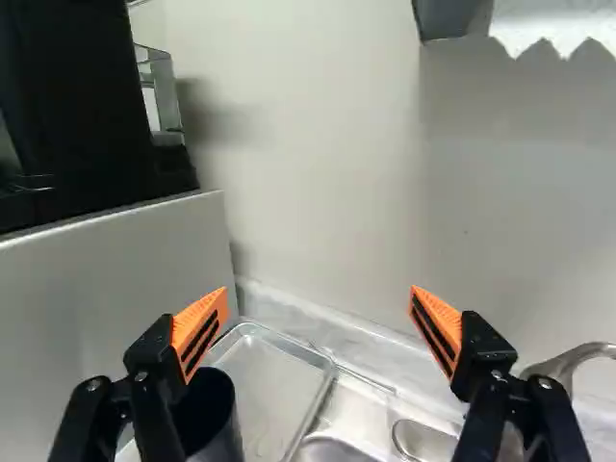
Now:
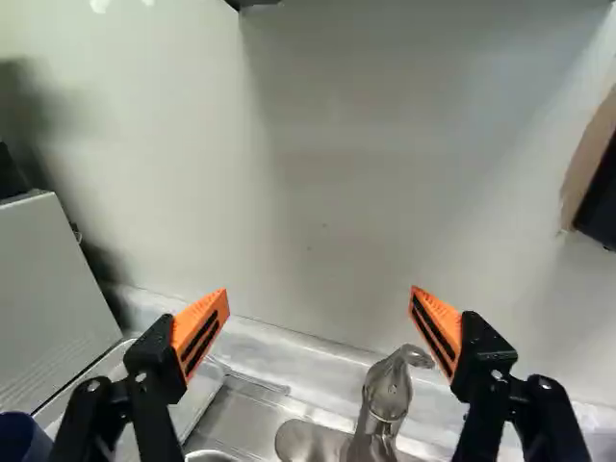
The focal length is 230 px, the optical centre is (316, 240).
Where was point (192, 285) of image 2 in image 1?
[308, 281]
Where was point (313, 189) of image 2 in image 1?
[461, 200]
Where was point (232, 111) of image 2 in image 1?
[394, 130]
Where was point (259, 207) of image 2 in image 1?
[398, 214]
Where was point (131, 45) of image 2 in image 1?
[309, 76]
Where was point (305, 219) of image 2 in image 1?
[445, 227]
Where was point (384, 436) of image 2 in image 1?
hidden
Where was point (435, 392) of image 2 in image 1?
hidden
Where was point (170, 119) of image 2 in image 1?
[330, 137]
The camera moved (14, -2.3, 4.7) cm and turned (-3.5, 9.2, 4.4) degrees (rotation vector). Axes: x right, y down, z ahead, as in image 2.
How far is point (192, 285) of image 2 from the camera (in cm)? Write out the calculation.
In image 1: (308, 281)
Lens distortion: small
With the camera's turn undone = (308, 281) rotated by (3.5, -9.2, -4.4) degrees = (273, 269)
Disparity in x = 273 − 192 = 81 px
Pixels from centre = 273 − 316 = -43 px
Depth = (focal length × move right − pixels from centre × move ahead) ÷ disparity = (230 × 14 − (-43) × 4.7) ÷ 81 = (3220 − (-202.1)) ÷ 81 = 3422.1 ÷ 81 = 42.2 cm
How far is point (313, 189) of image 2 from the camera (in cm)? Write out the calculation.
In image 1: (461, 200)
Lens distortion: small
With the camera's turn undone = (461, 200) rotated by (3.5, -9.2, -4.4) degrees = (412, 180)
Disparity in x = 412 − 313 = 99 px
Pixels from centre = 412 − 316 = 96 px
Depth = (focal length × move right − pixels from centre × move ahead) ÷ disparity = (230 × 14 − 96 × 4.7) ÷ 99 = (3220 − 451.2) ÷ 99 = 2768.8 ÷ 99 = 28.0 cm
